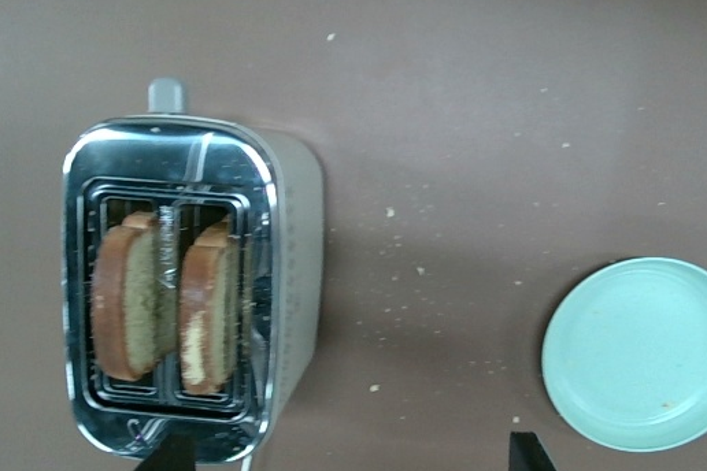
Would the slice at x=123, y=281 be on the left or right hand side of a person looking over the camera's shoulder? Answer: left
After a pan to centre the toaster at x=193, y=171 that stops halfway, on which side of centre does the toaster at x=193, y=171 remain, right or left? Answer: left
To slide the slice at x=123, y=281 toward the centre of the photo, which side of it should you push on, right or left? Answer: left
